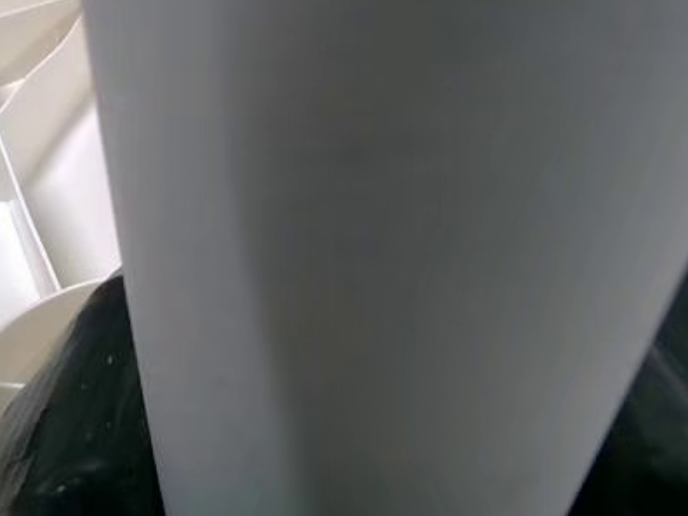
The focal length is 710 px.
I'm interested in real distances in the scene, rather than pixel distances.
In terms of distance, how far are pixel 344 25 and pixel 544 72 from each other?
0.014 m

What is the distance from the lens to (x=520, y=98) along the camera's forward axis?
0.048 m

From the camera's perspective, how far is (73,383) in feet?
0.196

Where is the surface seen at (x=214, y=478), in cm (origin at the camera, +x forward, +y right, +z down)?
(5.7, -1.0, 1.8)

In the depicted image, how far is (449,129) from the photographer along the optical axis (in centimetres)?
4.8

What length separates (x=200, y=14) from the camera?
0.045 m

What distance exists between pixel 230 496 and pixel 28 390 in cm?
2.2

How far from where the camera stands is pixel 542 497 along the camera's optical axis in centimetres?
6.0

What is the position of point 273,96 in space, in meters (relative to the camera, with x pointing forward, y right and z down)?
(0.047, -0.005, -0.011)

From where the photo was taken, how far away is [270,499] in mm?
57

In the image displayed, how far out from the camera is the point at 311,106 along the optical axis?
47 mm

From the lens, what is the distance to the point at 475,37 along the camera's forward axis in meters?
0.045

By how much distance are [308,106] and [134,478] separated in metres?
0.033

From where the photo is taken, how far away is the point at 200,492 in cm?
5.9

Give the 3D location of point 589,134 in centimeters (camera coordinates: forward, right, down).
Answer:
(5.0, 1.7, -0.9)
